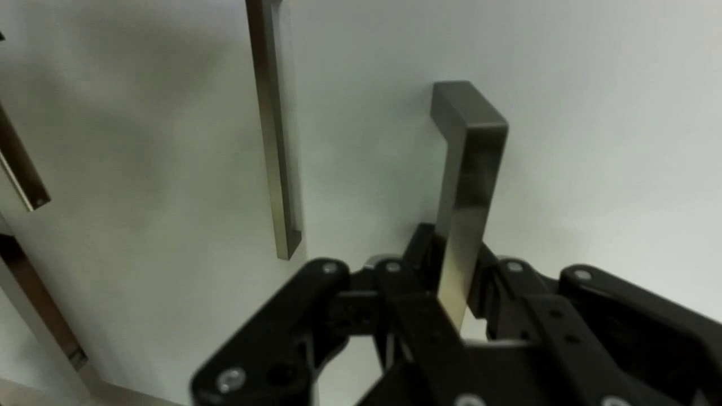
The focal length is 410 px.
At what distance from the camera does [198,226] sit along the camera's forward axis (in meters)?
0.46

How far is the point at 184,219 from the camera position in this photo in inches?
18.21

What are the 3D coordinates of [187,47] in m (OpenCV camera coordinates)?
(-0.141, -0.125, 0.329)

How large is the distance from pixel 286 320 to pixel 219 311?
510mm

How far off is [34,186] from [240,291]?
25.4 centimetres

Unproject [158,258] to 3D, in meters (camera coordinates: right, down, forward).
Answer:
(-0.260, 0.068, 0.523)

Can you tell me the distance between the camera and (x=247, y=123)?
14.17 inches

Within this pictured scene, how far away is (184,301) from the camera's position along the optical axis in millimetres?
570

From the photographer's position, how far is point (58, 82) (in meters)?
0.39

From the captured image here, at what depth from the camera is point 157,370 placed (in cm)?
73.3

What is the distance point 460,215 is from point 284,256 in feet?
1.02

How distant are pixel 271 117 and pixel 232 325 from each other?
1.230ft

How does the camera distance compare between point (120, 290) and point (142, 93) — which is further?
point (120, 290)

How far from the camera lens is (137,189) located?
1.479ft

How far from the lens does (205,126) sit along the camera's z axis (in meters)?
0.37

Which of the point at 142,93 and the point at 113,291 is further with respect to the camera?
the point at 113,291

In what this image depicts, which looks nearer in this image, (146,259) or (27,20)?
(27,20)
